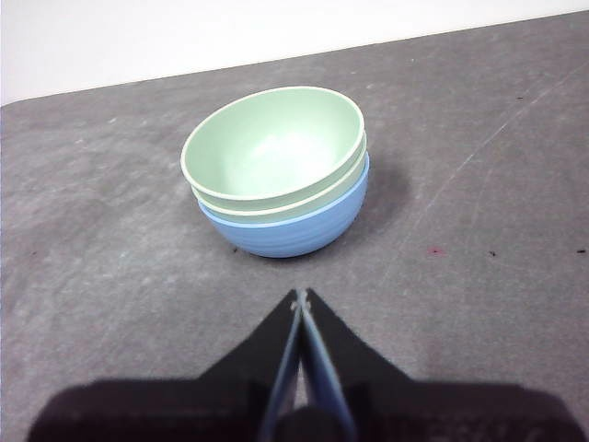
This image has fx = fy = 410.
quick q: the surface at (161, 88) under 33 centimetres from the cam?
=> no
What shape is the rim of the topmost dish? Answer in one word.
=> Round
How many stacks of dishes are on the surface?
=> There is one stack.
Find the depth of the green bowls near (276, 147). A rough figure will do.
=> about 37 centimetres
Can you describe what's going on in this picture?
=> A nested stack of pale green and blue bowls sits tilted on a dark grey-brown surface with a few small marks on it. The dark, blurry jaws of a gripper reach in from the bottom edge, and a plain white area is visible beyond the far edge of the surface.
